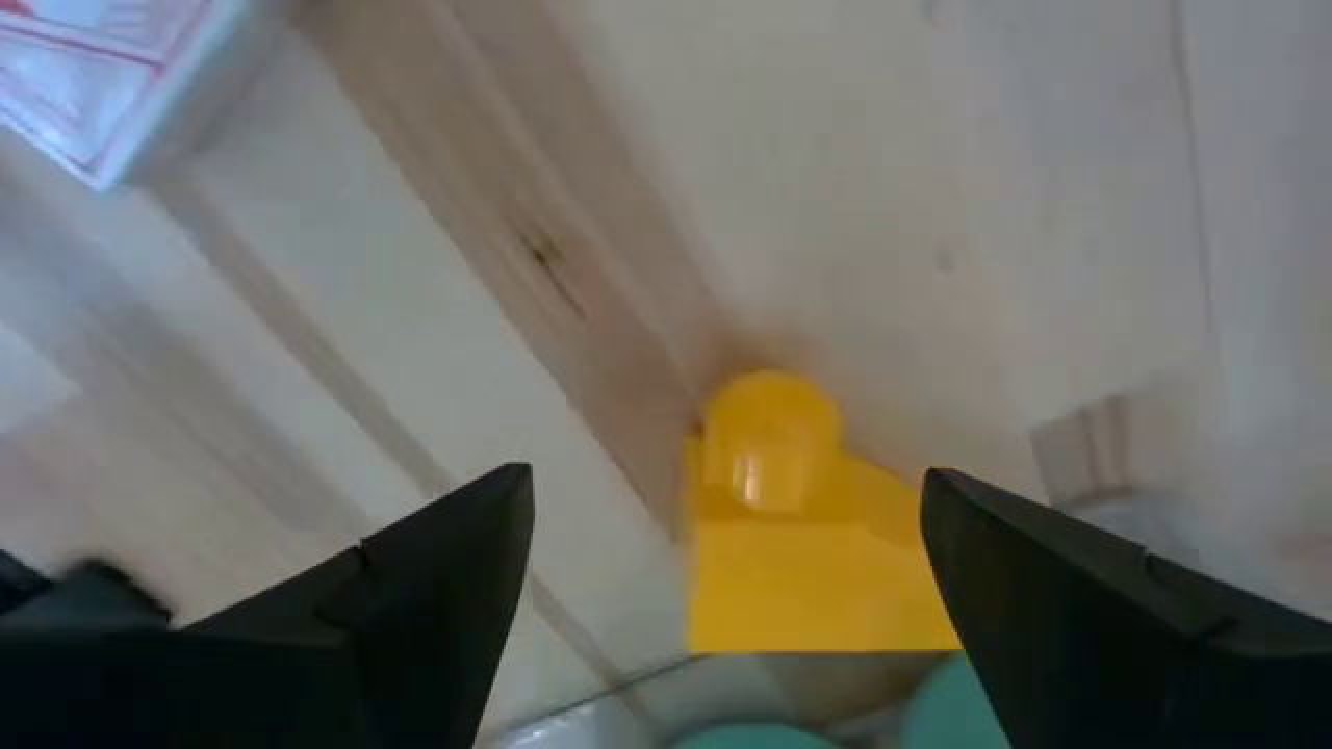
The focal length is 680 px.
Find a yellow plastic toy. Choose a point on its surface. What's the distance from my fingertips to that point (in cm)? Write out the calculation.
Where the fingertips would meet: pixel (730, 492), depth ≈ 10.9 cm
Yellow plastic toy: pixel (812, 579), depth ≈ 13.8 cm
Ahead = object depth - fingertip depth = 13.8 - 10.9 = 2.9 cm
Right of the fingertips ≈ 2.0 cm
Down from the fingertips ≈ 2.3 cm
Total distance = sqrt(ahead^2 + right^2 + down^2) = sqrt(2.9^2 + 2.0^2 + 2.3^2) = 4.2 cm
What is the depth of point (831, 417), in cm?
13.8
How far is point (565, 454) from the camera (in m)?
0.161
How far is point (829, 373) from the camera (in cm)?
15.2
